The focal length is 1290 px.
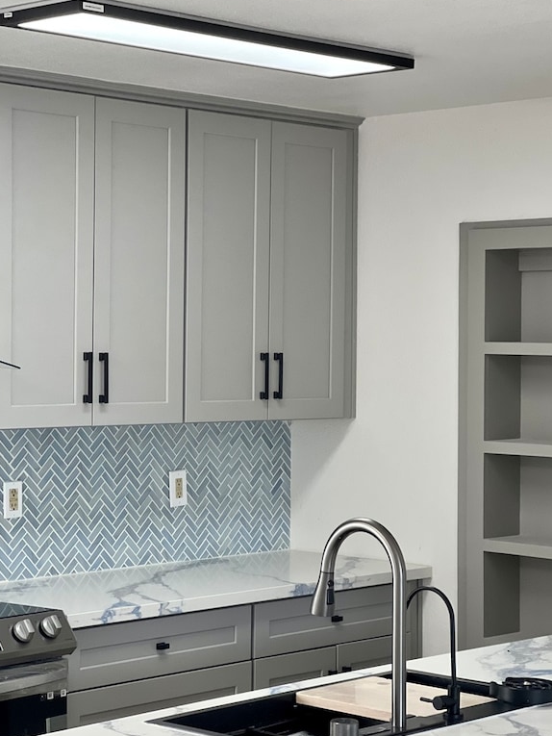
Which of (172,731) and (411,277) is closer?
(172,731)

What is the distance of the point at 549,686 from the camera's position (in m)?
2.57

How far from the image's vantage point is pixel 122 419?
4.04m

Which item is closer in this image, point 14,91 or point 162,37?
point 162,37

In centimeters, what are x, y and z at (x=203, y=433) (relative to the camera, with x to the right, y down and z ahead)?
(-27, 24, 472)

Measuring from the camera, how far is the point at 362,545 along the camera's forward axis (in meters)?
4.75

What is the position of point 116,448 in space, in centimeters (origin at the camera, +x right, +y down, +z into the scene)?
(-55, 28, 444)

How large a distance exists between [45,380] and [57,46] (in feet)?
3.22

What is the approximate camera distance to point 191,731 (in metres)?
2.32

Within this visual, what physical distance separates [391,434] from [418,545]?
0.41 m

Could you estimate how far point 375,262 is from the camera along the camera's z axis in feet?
15.5

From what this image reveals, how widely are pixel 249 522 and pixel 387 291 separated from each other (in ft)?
3.34

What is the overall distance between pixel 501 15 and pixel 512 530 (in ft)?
6.79

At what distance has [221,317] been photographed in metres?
4.33

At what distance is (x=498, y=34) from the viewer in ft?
10.8

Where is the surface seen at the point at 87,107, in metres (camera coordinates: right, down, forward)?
(-0.58, -0.79, 3.93)

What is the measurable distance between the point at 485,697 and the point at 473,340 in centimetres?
203

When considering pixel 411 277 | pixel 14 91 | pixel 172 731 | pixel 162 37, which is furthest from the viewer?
pixel 411 277

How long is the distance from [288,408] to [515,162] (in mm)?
1150

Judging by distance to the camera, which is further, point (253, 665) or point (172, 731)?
point (253, 665)

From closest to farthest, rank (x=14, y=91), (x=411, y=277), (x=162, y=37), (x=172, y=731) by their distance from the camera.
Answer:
(x=172, y=731)
(x=162, y=37)
(x=14, y=91)
(x=411, y=277)

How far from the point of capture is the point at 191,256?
423 cm

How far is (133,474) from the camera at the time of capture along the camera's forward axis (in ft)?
14.8
